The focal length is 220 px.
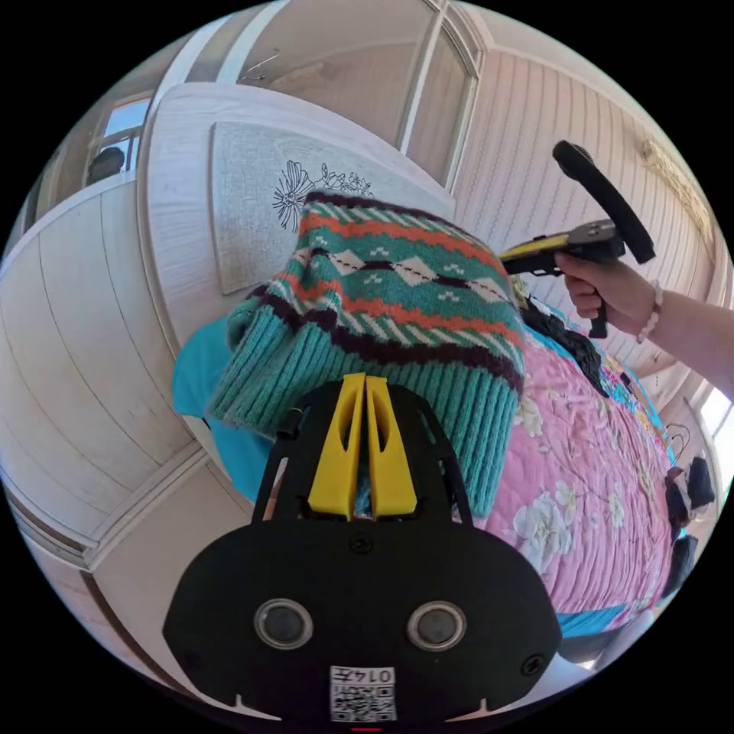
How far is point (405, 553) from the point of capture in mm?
44

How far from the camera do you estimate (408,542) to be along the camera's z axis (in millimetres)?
46

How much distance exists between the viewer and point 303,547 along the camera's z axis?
0.044m
